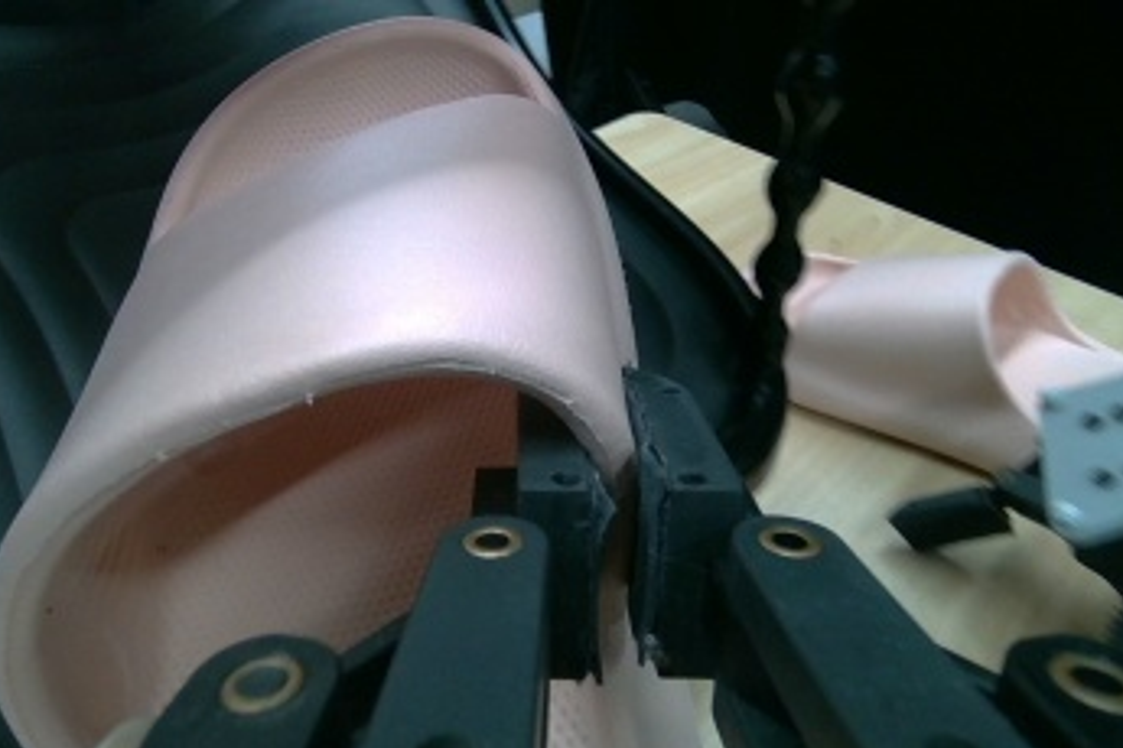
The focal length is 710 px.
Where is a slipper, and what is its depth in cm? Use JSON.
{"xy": [932, 346], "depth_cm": 30.9}
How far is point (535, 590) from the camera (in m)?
0.064
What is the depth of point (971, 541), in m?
0.286
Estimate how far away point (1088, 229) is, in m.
0.649
